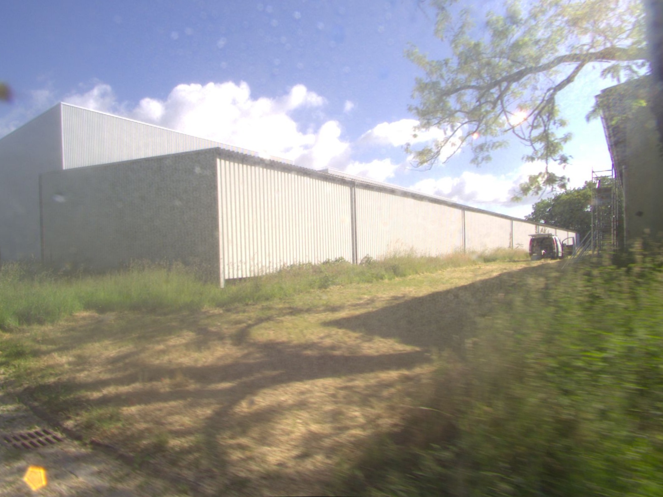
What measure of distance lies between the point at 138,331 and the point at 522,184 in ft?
36.7

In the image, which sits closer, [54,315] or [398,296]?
[54,315]

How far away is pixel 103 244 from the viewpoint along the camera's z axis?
54.7 feet

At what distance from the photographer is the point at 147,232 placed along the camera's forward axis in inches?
576

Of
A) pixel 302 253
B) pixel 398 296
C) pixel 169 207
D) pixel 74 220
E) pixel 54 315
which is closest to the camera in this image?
pixel 54 315

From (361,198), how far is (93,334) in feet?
45.0

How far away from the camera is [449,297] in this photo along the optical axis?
11.0m

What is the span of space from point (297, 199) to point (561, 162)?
8.47 metres

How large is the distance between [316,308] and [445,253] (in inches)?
792

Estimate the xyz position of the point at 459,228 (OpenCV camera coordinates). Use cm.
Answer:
(927, -135, 3006)

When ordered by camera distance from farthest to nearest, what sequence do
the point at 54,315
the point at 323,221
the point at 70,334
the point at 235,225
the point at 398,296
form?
1. the point at 323,221
2. the point at 235,225
3. the point at 398,296
4. the point at 54,315
5. the point at 70,334

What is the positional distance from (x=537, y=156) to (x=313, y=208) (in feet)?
26.0

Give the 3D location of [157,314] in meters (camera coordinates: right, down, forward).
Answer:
(-3.91, 1.42, 8.95)

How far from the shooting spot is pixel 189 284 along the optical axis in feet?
33.9

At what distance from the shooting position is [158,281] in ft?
32.6

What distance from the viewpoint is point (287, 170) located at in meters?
14.9

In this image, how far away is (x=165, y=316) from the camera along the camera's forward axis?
27.1ft

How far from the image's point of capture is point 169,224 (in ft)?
45.5

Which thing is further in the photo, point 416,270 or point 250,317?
point 416,270

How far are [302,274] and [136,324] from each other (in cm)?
653

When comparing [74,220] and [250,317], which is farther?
[74,220]

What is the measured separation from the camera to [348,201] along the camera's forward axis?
18221mm

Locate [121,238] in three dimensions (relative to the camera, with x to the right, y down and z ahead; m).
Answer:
(-8.34, -0.39, 15.76)
